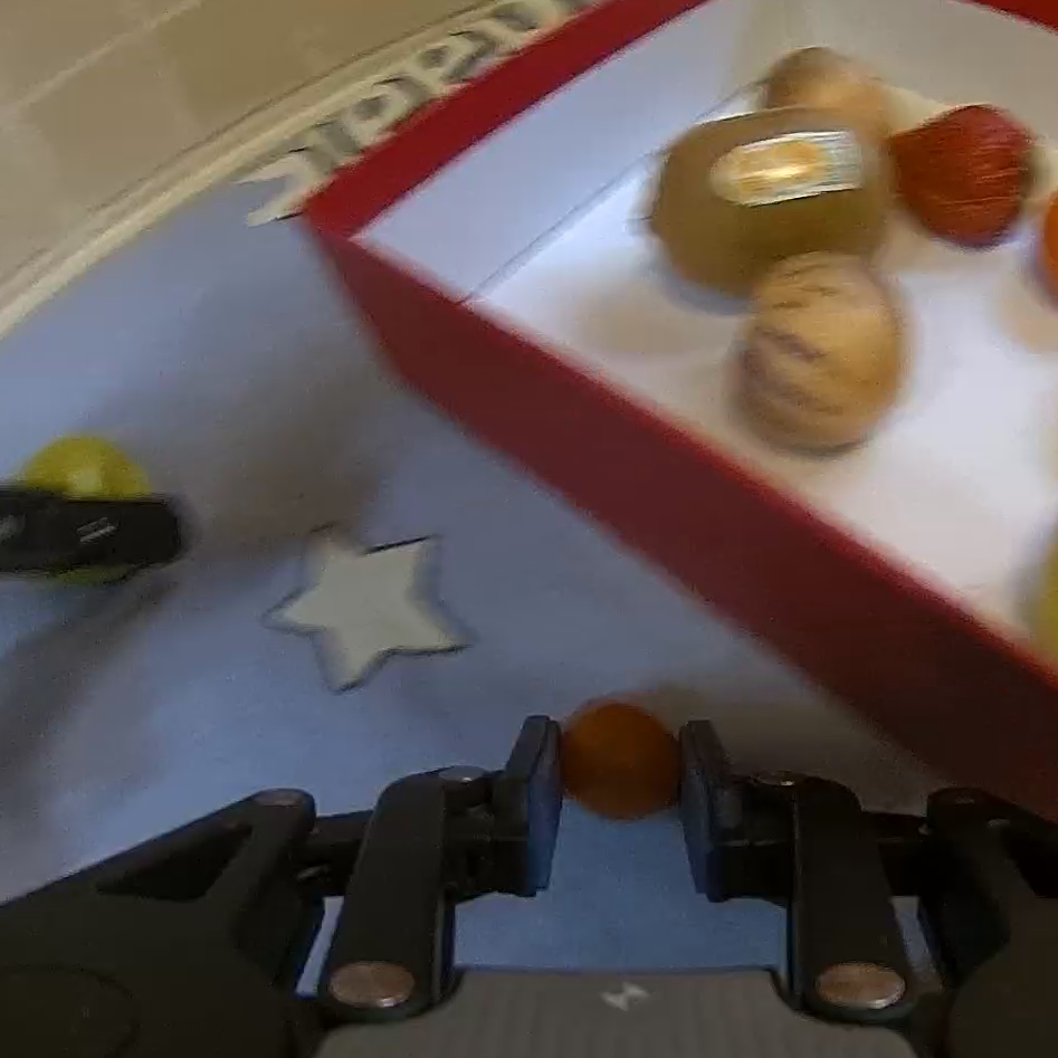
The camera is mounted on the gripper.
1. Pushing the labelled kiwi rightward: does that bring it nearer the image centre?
no
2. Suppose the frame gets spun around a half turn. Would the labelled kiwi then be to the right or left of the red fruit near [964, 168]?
right
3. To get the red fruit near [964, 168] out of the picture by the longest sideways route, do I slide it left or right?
left
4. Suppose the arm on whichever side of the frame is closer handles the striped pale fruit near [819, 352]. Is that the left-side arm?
no
